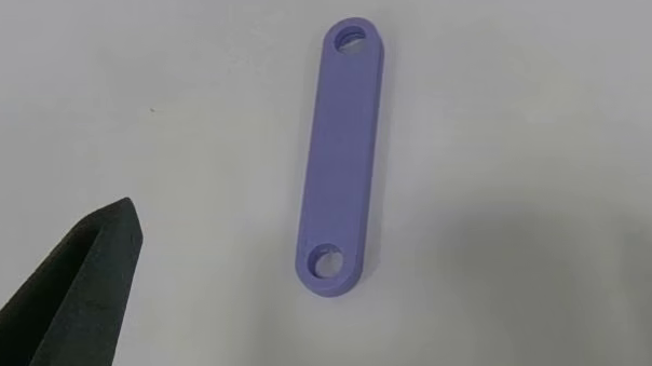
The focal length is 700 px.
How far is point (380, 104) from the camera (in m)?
0.211
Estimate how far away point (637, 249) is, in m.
0.176
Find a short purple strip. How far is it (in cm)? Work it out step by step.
Location: (339, 159)
Edge pixels: (307, 153), (375, 161)
Apparent size = √((375 − 307)² + (161 − 153)²) = 68 px
Real size ≈ 2.0 cm
Depth = focal length × real size / apparent size = 700 × 2.0 / 68 = 20.6 cm
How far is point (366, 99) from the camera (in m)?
0.205
